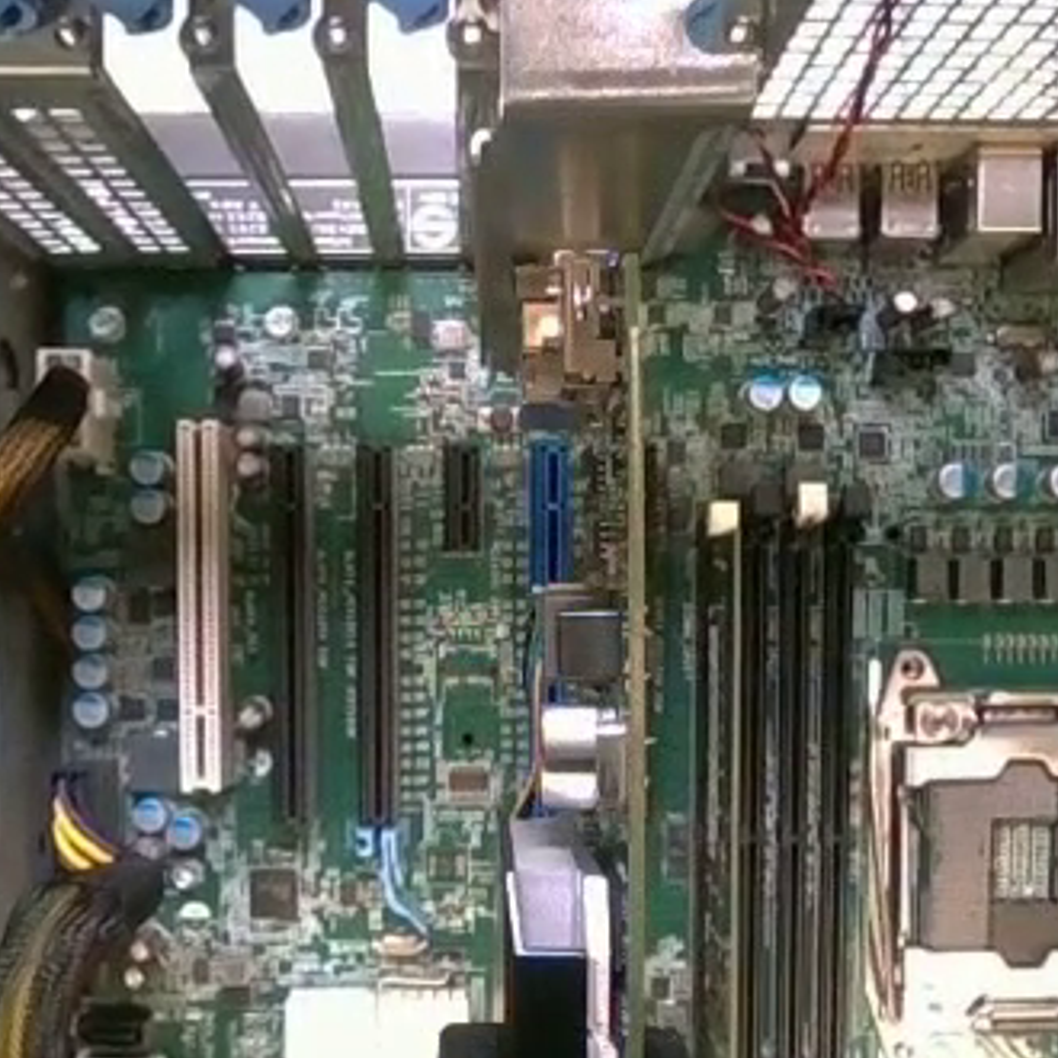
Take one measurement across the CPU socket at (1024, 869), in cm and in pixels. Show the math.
True size ~ 8.2 cm
Opposite edges: (1022, 1029), (1027, 692)
Apparent size = sqrt((1027 - 1022)**2 + (1029 - 692)**2) = 337 px
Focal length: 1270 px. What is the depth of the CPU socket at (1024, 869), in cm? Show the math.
Distance from the camera = focal length * true size / apparent size = 1270 * 8.2 / 337 = 30.9 cm
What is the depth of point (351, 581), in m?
0.30
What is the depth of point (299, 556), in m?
0.30
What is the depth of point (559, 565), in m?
0.29
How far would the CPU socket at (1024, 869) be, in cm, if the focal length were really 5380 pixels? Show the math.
Distance from the camera = focal length * true size / apparent size = 5380 * 8.2 / 337 = 130.9 cm
